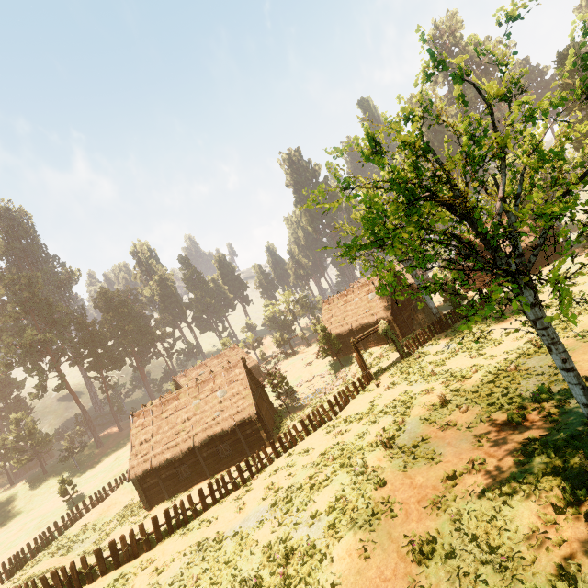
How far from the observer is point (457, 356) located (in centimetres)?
1980

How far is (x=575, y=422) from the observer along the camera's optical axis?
8.96 metres

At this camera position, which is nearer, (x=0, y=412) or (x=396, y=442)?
(x=396, y=442)

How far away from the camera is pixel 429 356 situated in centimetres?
2248

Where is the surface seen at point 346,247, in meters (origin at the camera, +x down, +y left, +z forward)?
(-1.22, -1.39, 7.73)

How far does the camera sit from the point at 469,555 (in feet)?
23.5

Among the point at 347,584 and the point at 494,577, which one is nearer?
the point at 494,577

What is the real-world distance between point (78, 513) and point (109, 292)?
47.8 m

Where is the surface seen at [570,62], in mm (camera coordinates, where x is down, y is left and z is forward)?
(-2773, -3300, 3514)

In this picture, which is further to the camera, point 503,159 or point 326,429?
point 326,429

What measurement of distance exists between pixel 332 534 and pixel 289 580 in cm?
190

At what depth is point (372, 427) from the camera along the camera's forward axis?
16.2m

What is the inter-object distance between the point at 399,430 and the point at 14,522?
53569 mm

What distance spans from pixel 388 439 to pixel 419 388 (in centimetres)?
519

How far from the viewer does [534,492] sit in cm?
754

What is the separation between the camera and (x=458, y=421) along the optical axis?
12.7 m

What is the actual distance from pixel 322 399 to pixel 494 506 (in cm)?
2350

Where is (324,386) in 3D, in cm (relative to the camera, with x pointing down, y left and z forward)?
(1159, -386, 3691)

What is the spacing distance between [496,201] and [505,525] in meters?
7.94

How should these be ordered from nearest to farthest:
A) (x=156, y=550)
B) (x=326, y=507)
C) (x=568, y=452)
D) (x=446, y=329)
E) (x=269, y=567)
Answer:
1. (x=568, y=452)
2. (x=269, y=567)
3. (x=326, y=507)
4. (x=156, y=550)
5. (x=446, y=329)

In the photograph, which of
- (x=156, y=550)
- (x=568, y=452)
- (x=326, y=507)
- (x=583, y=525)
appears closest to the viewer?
(x=583, y=525)

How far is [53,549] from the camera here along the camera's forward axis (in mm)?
24734

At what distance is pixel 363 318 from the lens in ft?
121
